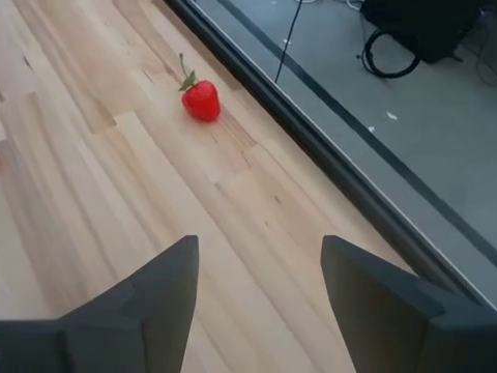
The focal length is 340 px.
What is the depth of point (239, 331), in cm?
26.1
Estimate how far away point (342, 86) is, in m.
1.804
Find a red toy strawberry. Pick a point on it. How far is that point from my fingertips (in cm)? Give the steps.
Where the fingertips would meet: at (265, 245), depth ≈ 10.9 cm
Red toy strawberry: at (200, 98), depth ≈ 34.8 cm
Ahead = object depth - fingertip depth = 34.8 - 10.9 = 23.9 cm
Right of the fingertips ≈ -4.4 cm
Down from the fingertips ≈ -11.0 cm
Distance = √(ahead² + right² + down²) = √(23.9² + (-4.4)² + (-11.0)²) = 26.7 cm
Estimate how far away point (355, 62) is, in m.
1.934
